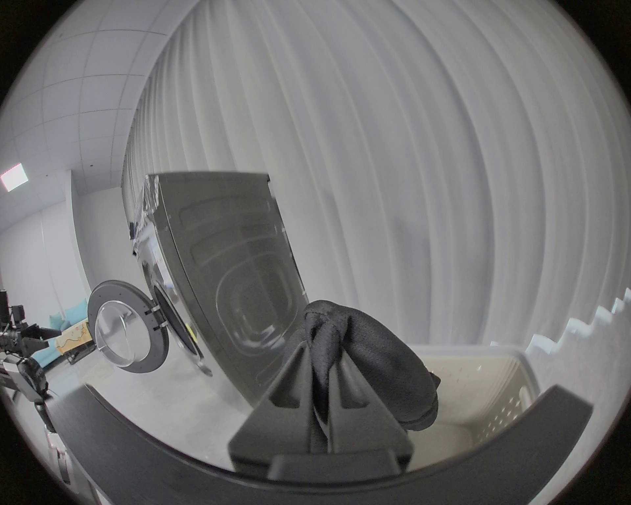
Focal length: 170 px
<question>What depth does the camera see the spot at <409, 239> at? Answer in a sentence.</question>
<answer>That's 18 in.</answer>
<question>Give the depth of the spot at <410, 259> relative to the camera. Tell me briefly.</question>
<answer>About 19 in from the camera.</answer>
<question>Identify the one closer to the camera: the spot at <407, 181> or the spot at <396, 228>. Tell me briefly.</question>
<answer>The spot at <407, 181>, by the look of it.</answer>
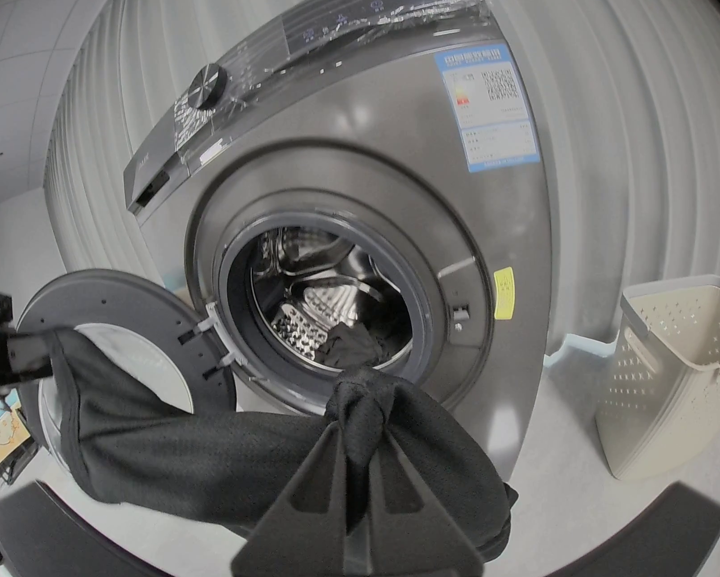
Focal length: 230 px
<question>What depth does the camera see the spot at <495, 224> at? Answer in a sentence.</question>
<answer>That's 8 in.</answer>
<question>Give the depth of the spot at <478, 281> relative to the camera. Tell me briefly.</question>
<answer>About 9 in from the camera.</answer>
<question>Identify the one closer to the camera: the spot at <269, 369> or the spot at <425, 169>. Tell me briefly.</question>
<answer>The spot at <425, 169>, by the look of it.</answer>
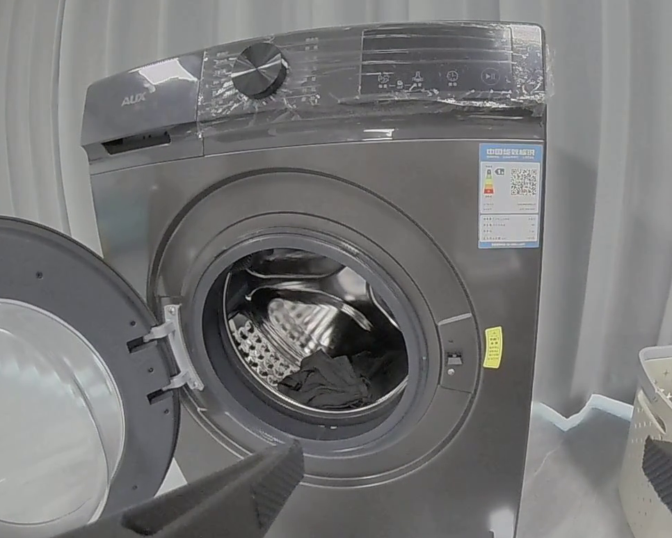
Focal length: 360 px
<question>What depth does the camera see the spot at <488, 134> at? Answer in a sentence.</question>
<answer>That's 13 in.</answer>
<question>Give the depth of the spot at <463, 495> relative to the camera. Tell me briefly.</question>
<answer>About 19 in from the camera.</answer>
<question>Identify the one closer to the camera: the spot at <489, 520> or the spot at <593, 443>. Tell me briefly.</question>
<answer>The spot at <489, 520>, by the look of it.</answer>
